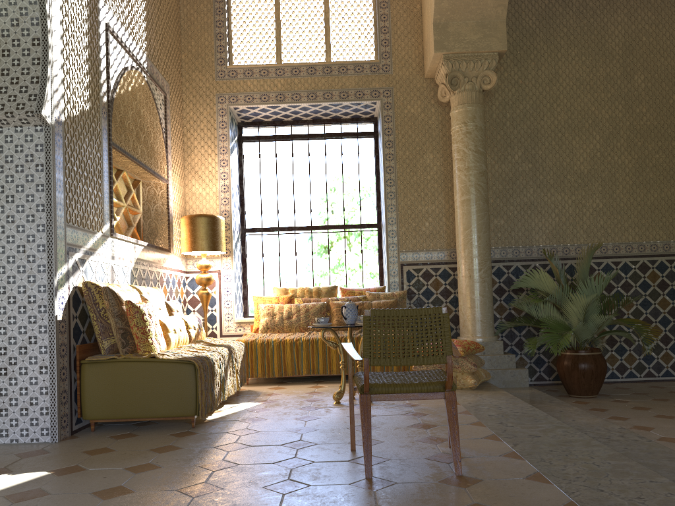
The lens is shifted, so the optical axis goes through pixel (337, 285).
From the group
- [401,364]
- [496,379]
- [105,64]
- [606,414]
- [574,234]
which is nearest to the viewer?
[401,364]

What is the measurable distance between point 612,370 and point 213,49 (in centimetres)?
941

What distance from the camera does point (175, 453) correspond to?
5.06m

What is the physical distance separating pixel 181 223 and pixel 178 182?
1.02m

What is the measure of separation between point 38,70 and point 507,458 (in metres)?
5.60

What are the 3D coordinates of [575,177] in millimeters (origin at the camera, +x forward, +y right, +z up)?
(10701, 4369, 1982)

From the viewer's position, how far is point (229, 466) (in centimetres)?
460

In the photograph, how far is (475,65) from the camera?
973 centimetres

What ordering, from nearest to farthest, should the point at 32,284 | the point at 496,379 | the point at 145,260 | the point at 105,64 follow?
the point at 32,284 < the point at 105,64 < the point at 145,260 < the point at 496,379

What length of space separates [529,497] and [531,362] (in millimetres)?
7331

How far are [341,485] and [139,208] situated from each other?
6411 millimetres

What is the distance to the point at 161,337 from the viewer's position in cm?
651

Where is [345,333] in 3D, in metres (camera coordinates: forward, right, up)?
(9.58, 0.14, -0.78)

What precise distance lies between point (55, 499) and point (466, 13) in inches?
360

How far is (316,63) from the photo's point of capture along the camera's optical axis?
35.3ft

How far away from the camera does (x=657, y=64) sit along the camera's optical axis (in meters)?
10.7

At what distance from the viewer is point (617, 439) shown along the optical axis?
5783 millimetres

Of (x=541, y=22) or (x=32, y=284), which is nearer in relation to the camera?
(x=32, y=284)

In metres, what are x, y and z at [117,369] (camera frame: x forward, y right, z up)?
(6.03, -2.27, -0.87)

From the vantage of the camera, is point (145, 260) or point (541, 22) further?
point (541, 22)

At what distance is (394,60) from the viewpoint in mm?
10785

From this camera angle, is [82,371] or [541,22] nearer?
[82,371]

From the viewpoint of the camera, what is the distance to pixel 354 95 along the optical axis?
1077 centimetres
